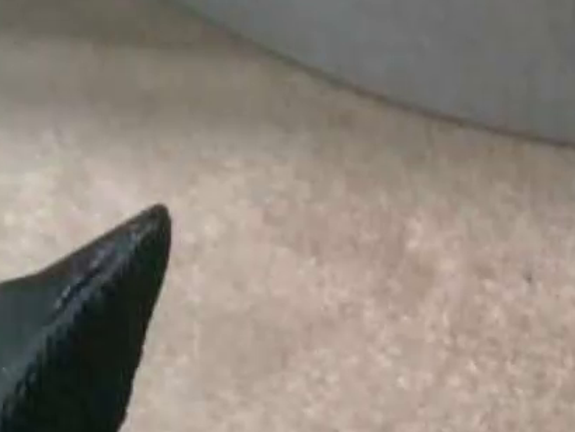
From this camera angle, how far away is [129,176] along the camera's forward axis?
0.452m

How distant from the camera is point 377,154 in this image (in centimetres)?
40.5

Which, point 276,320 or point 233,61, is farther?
point 233,61

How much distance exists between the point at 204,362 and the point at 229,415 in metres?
0.029

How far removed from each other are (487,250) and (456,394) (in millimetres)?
65

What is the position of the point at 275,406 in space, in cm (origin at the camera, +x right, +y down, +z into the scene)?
(-0.4, 7.3, 35.7)

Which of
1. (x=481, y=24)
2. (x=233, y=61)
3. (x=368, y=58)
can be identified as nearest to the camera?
(x=481, y=24)

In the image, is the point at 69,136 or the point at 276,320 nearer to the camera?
the point at 276,320

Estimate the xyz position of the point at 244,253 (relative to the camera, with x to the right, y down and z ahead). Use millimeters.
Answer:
(-22, 16, 401)

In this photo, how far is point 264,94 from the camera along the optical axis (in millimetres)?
450

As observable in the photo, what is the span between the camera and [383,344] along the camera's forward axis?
0.358 metres

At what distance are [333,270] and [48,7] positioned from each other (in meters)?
0.299

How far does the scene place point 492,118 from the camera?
365 millimetres

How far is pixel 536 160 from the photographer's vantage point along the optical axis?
37.9 cm

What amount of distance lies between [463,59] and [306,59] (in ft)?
0.351

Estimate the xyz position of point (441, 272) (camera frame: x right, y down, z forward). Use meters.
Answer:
(0.084, 0.023, 0.365)

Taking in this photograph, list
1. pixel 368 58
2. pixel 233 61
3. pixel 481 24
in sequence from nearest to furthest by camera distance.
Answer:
pixel 481 24 < pixel 368 58 < pixel 233 61

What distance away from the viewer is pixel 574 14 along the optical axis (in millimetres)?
292

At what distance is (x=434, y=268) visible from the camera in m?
0.367

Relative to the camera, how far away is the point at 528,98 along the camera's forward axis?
1.118 feet

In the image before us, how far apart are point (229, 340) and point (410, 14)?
0.529 ft

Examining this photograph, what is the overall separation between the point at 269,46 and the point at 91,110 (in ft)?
0.444
